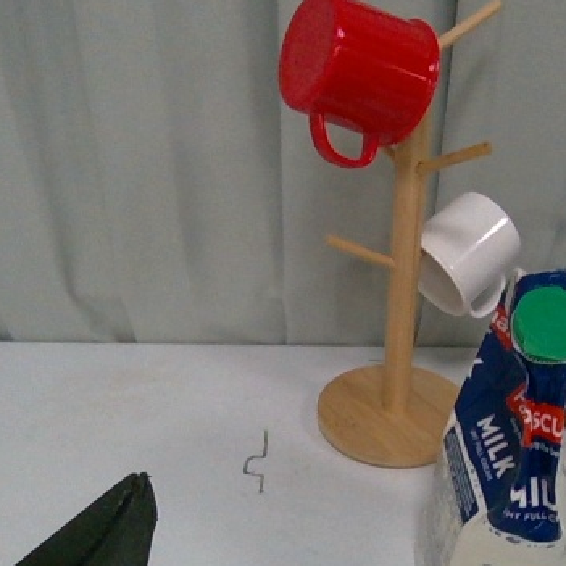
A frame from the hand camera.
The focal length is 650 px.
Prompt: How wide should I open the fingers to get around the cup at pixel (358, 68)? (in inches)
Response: For the cup at pixel (358, 68), the width is 3.5 inches.

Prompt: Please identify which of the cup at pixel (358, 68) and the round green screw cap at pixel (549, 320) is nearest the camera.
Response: Comparing how far the cup at pixel (358, 68) and the round green screw cap at pixel (549, 320) are from the camera, the nearer is the round green screw cap.

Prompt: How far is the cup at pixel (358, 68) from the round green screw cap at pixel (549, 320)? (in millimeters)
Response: Between the cup at pixel (358, 68) and the round green screw cap at pixel (549, 320), the distance is 178 millimeters.

